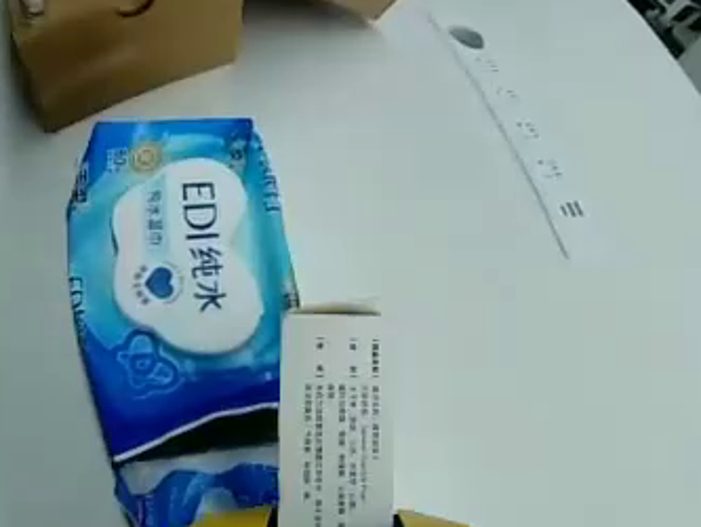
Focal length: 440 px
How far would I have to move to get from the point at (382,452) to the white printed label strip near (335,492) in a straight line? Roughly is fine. ~14 mm
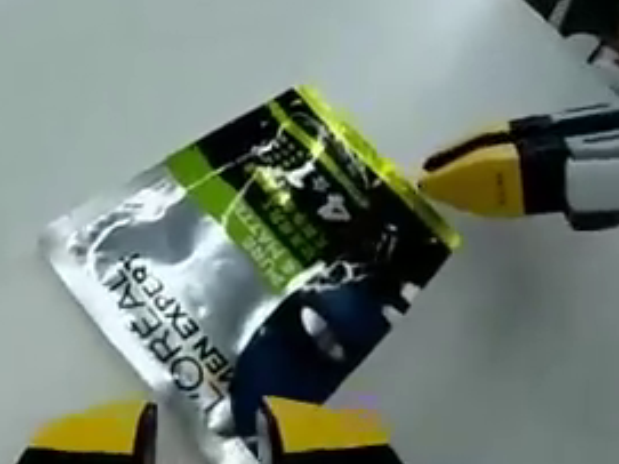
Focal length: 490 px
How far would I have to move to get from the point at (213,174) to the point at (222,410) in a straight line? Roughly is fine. ~101 mm
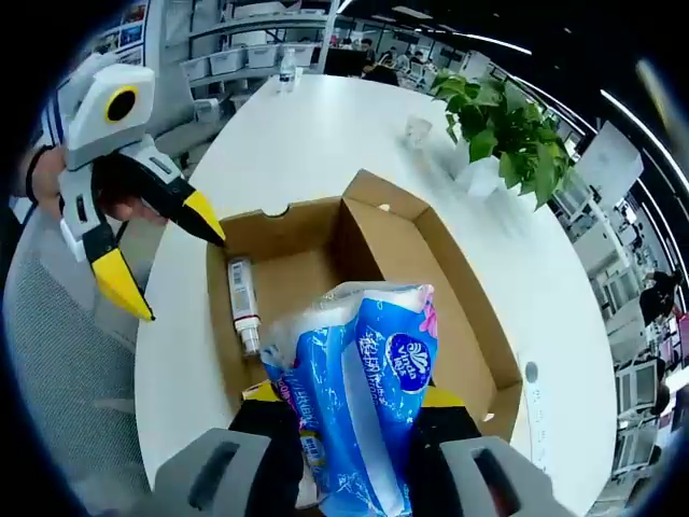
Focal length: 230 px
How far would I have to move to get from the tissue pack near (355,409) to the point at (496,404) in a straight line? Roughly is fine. ~248 mm
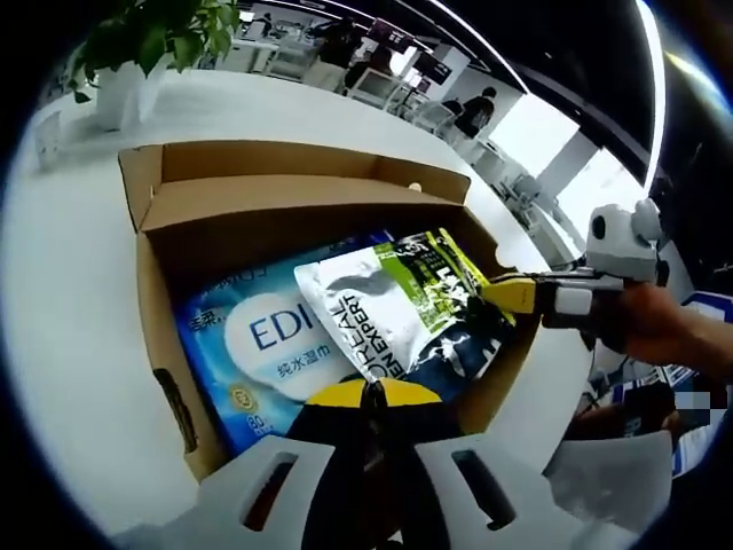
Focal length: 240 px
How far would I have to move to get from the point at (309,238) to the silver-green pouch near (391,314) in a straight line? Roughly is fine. ~72 mm
